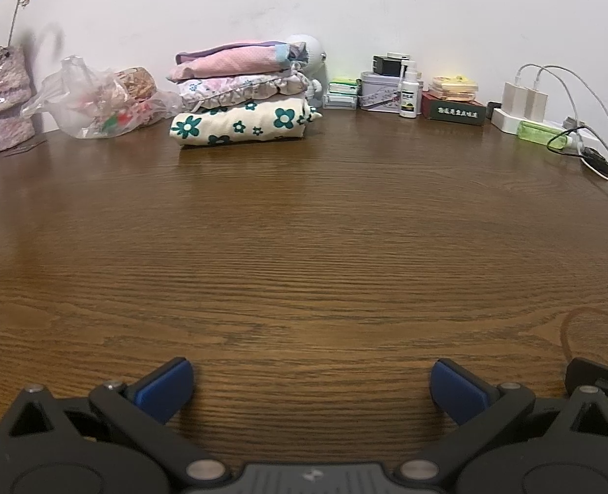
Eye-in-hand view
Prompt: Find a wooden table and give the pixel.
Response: (314, 227)

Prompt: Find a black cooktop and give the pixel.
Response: Not in the image.

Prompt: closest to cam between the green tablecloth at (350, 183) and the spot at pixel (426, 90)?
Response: Can't see any green tablecloth.

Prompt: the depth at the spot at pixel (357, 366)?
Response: 0.158 metres.

